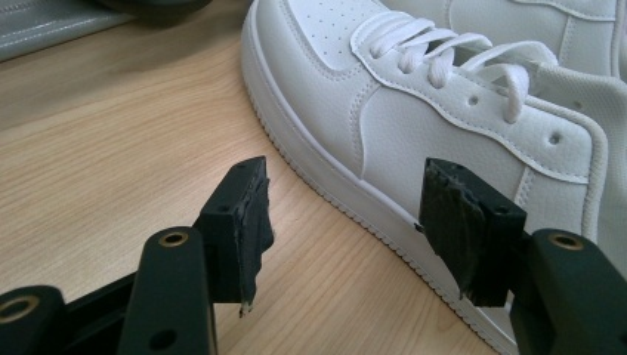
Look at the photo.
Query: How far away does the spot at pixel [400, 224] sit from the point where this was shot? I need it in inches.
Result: 6.4
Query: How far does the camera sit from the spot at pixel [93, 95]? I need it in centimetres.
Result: 16.9
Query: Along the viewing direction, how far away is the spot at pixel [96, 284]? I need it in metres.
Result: 0.132
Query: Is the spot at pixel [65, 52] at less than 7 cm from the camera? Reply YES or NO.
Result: NO
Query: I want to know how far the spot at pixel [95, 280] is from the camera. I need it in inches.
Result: 5.2
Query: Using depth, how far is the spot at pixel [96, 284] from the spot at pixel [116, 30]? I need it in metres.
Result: 0.149
